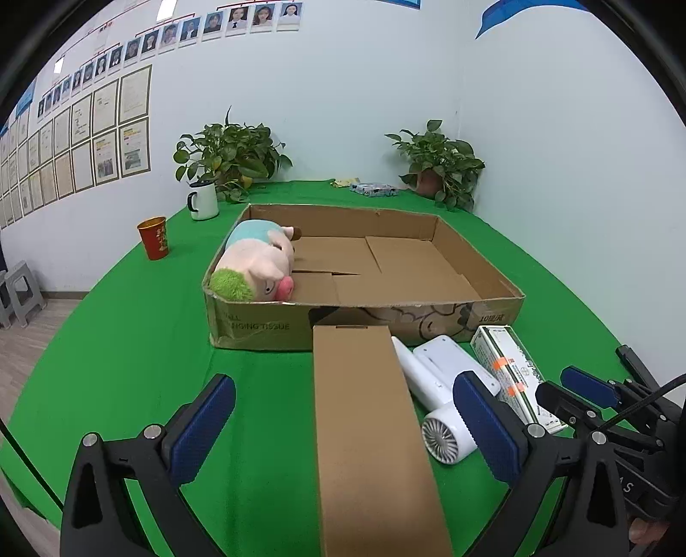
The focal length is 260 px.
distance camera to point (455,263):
20 in
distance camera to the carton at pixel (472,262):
18 in
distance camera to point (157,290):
16 in
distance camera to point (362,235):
25 in
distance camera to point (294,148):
44 in
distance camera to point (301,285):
17 in
